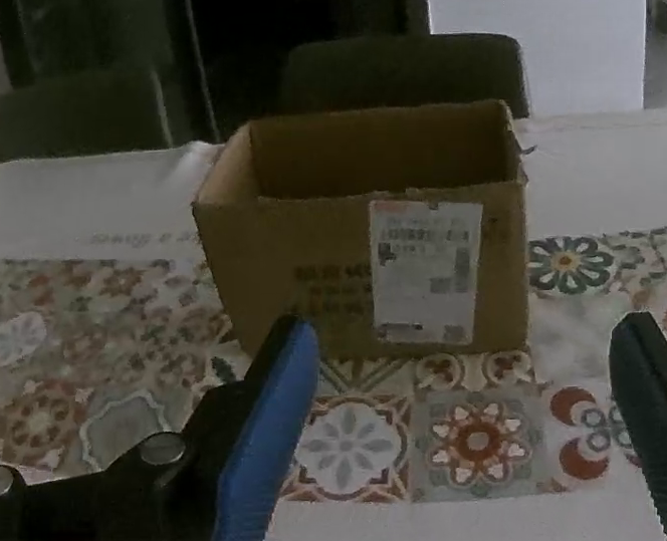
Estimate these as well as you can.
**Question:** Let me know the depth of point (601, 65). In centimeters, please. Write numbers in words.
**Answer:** one hundred fifty-two centimetres

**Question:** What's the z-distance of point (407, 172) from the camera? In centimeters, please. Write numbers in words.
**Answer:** fifty-four centimetres

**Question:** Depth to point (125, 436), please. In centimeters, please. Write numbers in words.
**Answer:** forty-seven centimetres

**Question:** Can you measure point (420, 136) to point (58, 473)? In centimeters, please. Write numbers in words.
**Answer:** forty-two centimetres

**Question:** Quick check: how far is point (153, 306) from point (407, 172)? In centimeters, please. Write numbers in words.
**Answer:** twenty-nine centimetres

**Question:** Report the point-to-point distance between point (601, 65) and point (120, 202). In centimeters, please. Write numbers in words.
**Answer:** one hundred thirty-three centimetres

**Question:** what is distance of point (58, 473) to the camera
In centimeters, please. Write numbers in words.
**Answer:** forty-five centimetres

